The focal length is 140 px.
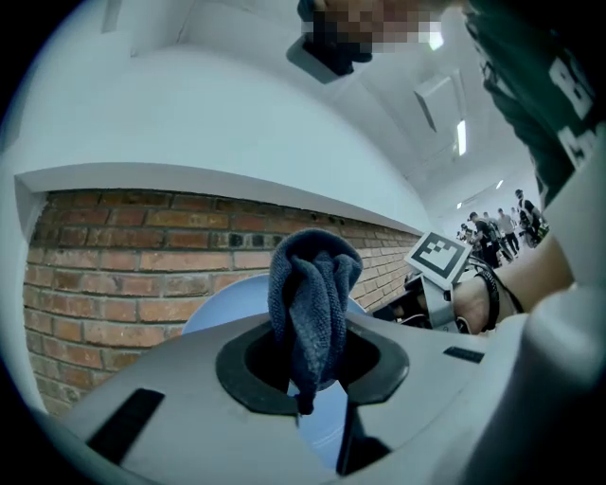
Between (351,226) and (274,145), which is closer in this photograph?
(274,145)

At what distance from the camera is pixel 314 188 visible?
43.4 centimetres

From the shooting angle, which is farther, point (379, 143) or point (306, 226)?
point (379, 143)

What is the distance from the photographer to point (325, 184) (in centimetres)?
47.7

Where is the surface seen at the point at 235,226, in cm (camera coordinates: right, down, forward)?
(-21.0, -4.2, 40.0)

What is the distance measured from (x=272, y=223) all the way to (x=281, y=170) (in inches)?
6.99

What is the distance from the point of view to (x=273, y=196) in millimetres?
411

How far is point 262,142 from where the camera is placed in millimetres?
374

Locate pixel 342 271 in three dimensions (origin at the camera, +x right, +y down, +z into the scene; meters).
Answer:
(0.022, 0.019, 0.085)

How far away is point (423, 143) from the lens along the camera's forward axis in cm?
196.7

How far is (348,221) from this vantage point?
76.3cm

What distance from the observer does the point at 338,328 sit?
73 millimetres

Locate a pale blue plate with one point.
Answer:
(222, 308)

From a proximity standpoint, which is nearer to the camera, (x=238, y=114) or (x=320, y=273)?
(x=320, y=273)

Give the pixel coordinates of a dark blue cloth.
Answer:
(311, 297)

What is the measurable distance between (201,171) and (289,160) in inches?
10.04

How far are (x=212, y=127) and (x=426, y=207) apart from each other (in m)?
4.54

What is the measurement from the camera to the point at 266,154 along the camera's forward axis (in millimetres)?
361

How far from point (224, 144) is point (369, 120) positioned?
2284 millimetres
